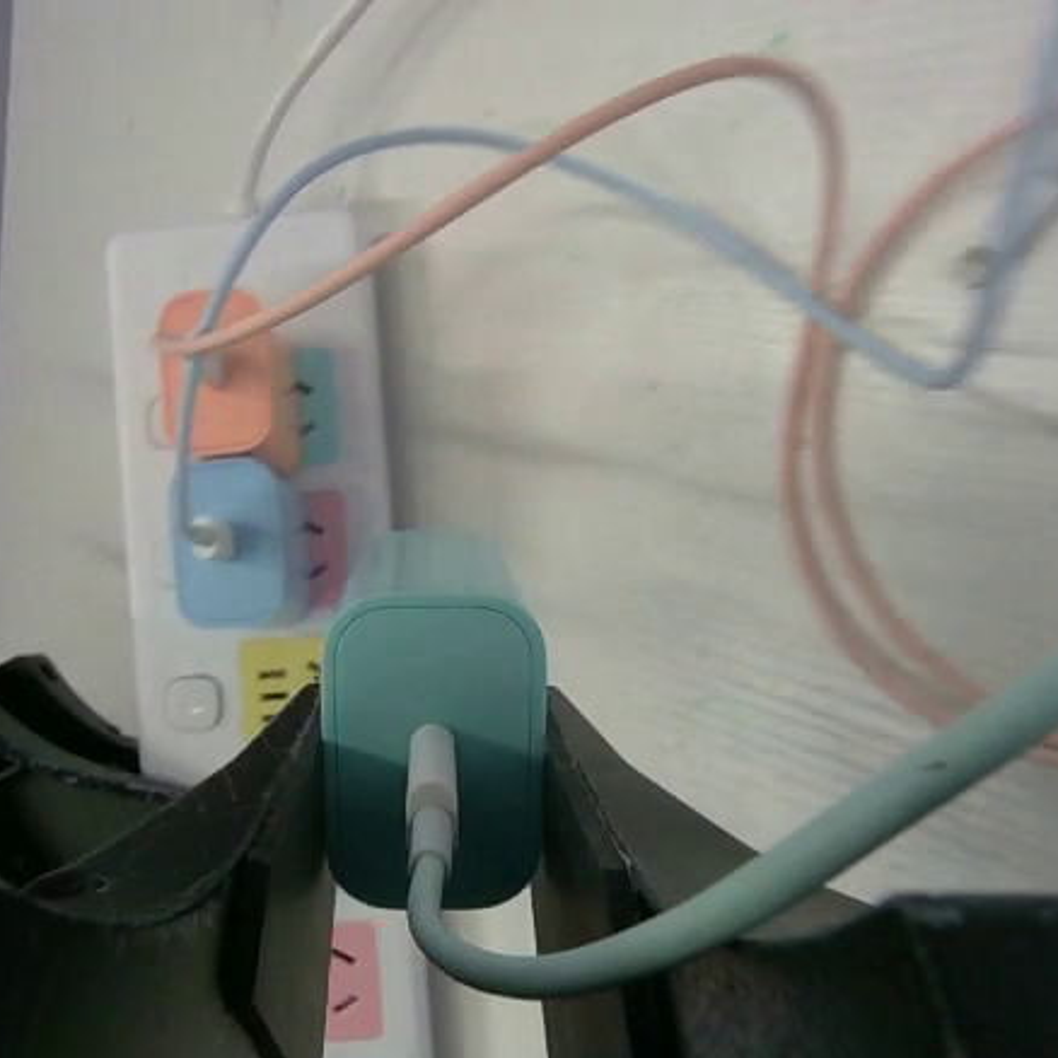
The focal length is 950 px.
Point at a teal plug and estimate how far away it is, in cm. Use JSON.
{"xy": [433, 638], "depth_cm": 11.5}
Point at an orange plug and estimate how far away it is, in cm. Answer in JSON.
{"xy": [245, 409], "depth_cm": 23.8}
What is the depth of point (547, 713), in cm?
12.4
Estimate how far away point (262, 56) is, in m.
0.35
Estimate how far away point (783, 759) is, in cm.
20.9
